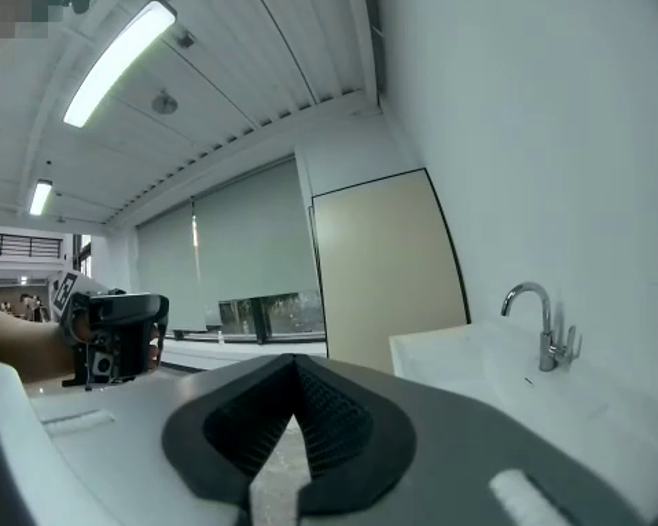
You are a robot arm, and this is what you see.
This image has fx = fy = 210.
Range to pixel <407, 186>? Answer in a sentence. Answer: Measured from the camera, pixel <407, 186> is 4.8 ft away.
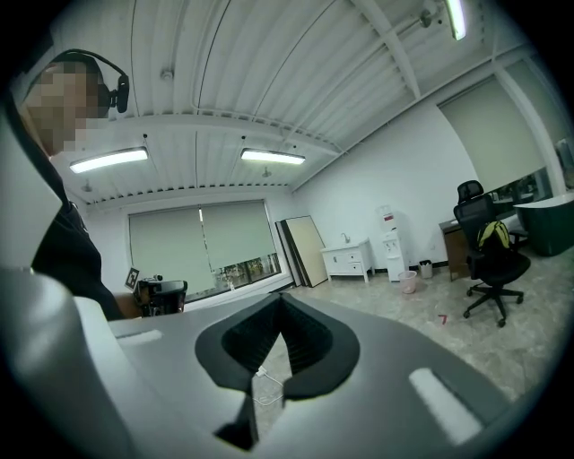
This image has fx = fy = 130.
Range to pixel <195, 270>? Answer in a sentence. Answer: Measured from the camera, pixel <195, 270> is 9.0 ft away.
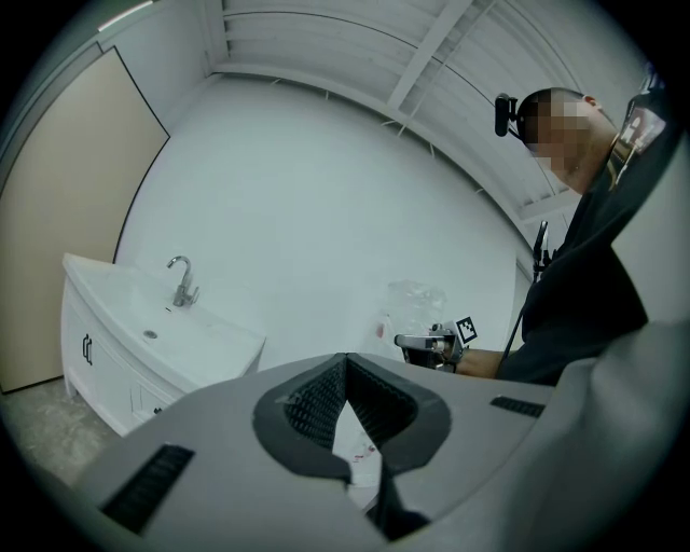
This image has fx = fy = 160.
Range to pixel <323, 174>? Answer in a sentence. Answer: Measured from the camera, pixel <323, 174> is 3.2 ft away.
